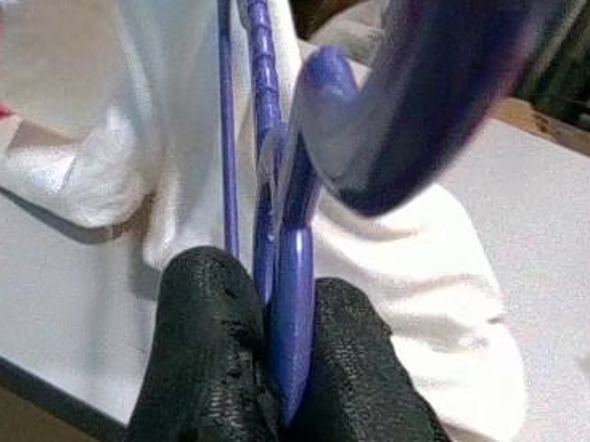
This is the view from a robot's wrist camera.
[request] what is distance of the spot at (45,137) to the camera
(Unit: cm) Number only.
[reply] 34.5
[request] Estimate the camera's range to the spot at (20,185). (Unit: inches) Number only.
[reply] 13.2
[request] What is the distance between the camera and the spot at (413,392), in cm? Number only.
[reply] 7.0
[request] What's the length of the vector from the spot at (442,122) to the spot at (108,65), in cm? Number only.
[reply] 26.1
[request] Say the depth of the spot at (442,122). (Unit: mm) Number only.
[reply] 51
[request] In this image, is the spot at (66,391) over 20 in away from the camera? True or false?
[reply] False
